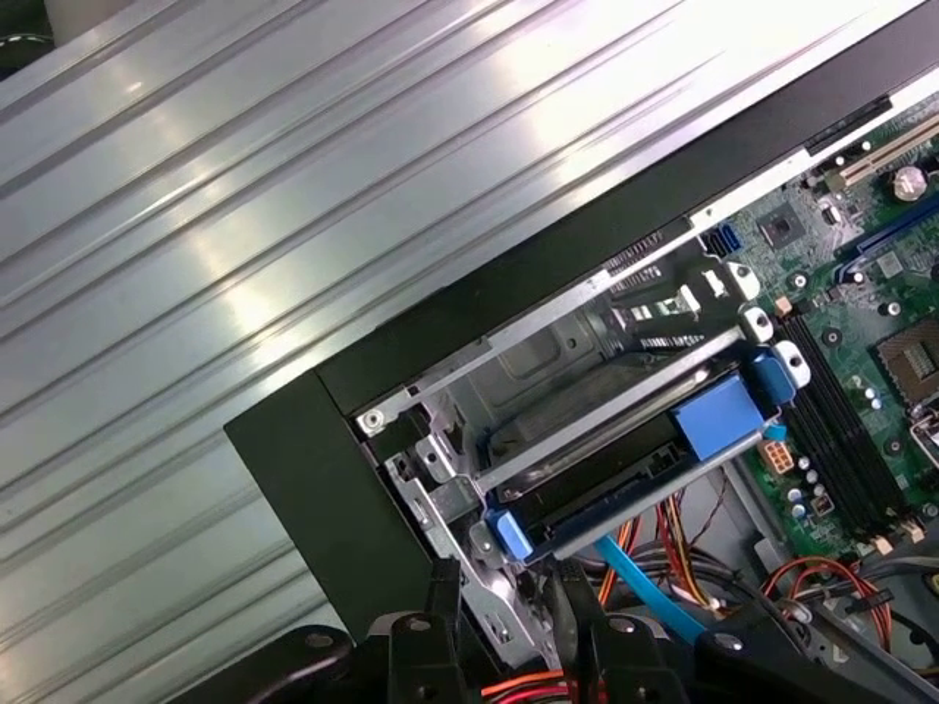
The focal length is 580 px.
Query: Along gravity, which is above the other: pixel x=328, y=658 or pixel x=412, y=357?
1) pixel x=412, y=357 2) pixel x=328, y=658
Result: 2
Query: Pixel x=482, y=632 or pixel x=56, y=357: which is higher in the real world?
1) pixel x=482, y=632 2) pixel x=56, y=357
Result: 1
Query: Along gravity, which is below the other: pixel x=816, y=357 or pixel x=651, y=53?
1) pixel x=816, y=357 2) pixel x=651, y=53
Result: 2
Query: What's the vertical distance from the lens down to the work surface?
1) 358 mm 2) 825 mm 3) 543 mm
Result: 1
